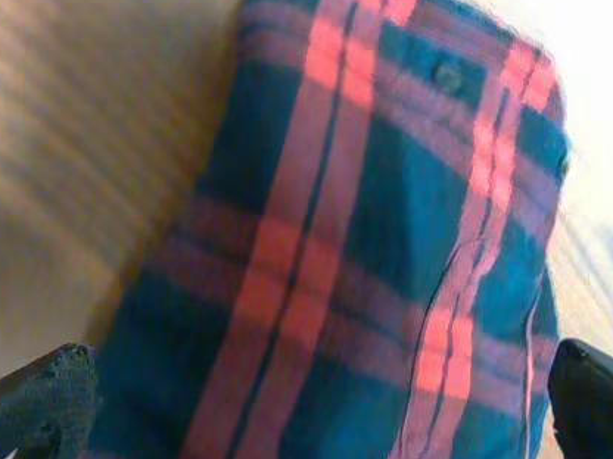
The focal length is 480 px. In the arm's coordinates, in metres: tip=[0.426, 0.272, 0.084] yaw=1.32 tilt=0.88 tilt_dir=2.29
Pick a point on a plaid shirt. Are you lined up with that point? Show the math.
Plaid shirt: pixel (332, 334)
Spot straight below the gripper: (201, 349)
Error right in the picture ≈ 0.039 m
Error up in the picture ≈ 0.004 m
Picture right, in the arm's axes = (cos(yaw), sin(yaw)) = (cos(1.32), sin(1.32)) = (0.248, 0.969)
Picture up, in the arm's axes = (-sin(yaw), cos(yaw)) = (-0.969, 0.248)
Move = error right · picture right + error up · picture up = 0.039 · (0.248, 0.969) + 0.004 · (-0.969, 0.248) = (0.006, 0.039) m
New position = tip + move = (0.426, 0.272) + (0.006, 0.039) = (0.432, 0.311) m
Length of the move = √(0.006² + 0.039²) = 0.039 m
Lined up (within 0.02 m)? 0.039 ≥ 0.02, so no
